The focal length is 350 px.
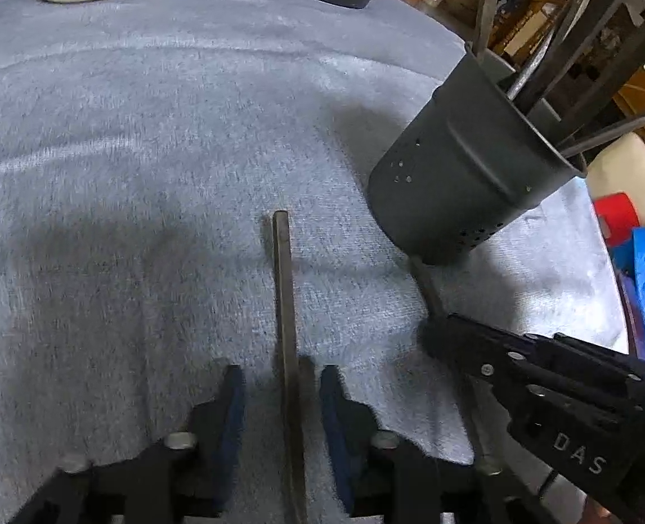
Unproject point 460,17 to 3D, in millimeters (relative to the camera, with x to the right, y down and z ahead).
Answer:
(1845, -3079, 3299)

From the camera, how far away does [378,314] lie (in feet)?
0.516

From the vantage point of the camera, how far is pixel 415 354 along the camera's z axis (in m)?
0.158

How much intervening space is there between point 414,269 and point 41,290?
0.175 meters

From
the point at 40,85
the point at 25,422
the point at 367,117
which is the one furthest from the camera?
the point at 367,117

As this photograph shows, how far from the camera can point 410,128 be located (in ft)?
0.526

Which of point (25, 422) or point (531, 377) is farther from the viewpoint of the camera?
point (531, 377)

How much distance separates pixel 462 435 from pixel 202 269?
0.150 metres

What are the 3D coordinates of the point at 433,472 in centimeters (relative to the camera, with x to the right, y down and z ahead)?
(2.7, 4.8, 6.7)

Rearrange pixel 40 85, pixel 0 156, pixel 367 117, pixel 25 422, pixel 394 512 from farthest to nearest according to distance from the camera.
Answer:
pixel 367 117, pixel 40 85, pixel 0 156, pixel 25 422, pixel 394 512

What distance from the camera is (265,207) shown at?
160 mm

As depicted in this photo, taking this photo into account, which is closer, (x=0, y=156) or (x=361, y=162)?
(x=0, y=156)

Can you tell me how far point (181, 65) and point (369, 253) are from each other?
0.168 metres

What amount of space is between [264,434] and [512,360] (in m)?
0.104

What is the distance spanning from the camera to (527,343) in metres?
0.144

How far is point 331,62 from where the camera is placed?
0.824ft

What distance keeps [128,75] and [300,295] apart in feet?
0.556

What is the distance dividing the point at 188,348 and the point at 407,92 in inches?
10.85

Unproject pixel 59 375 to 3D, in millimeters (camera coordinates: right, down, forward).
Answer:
(-93, 40, 92)

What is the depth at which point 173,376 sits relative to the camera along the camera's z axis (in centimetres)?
11.1

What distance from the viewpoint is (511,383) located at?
4.51 inches

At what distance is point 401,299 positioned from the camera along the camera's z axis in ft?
0.546

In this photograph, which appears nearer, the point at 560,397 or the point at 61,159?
the point at 560,397
